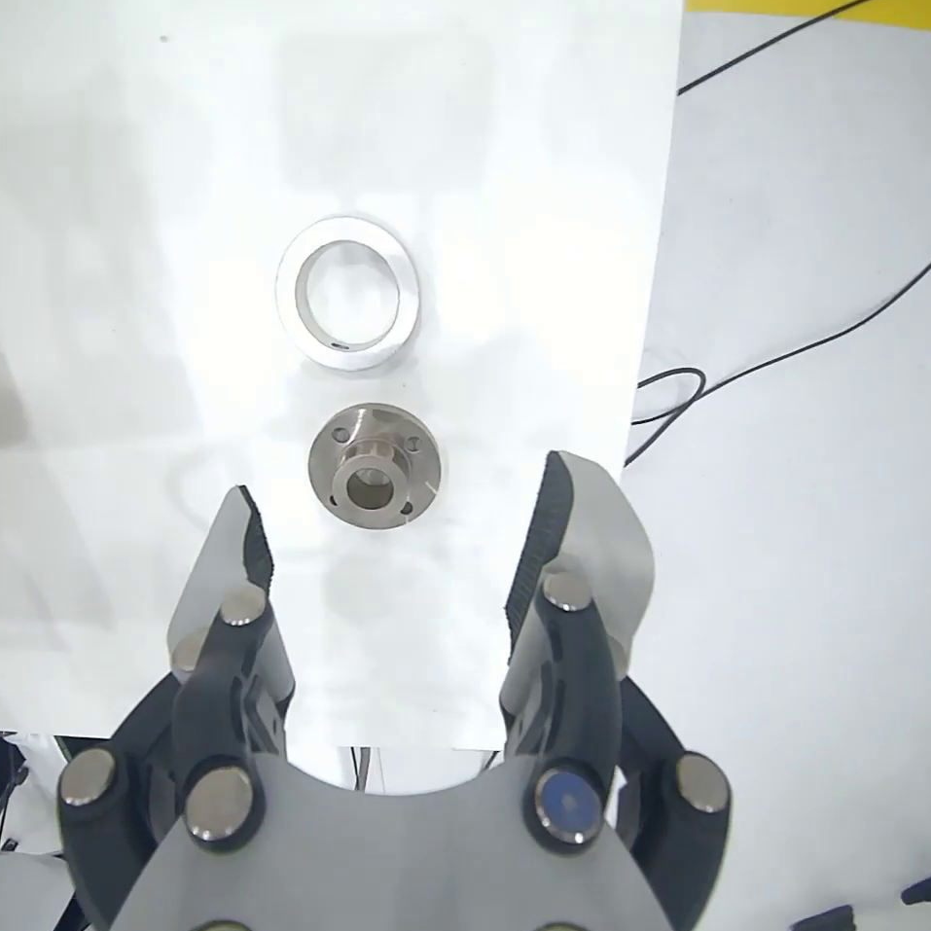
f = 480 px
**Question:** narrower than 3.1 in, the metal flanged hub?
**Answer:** yes

